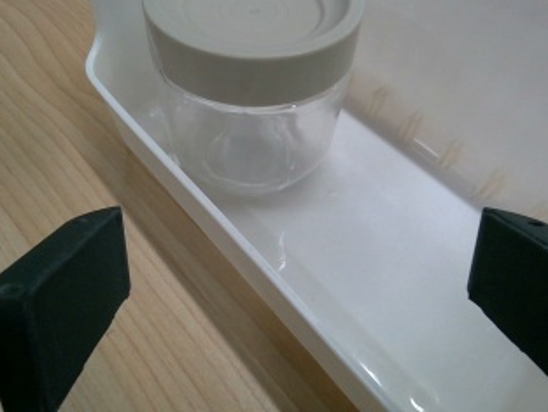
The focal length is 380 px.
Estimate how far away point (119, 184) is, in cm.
19.6
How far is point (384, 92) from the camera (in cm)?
21.4
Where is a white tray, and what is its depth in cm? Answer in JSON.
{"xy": [492, 92], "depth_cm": 17.2}
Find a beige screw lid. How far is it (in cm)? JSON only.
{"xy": [254, 48], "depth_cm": 11.5}
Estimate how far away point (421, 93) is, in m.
0.199
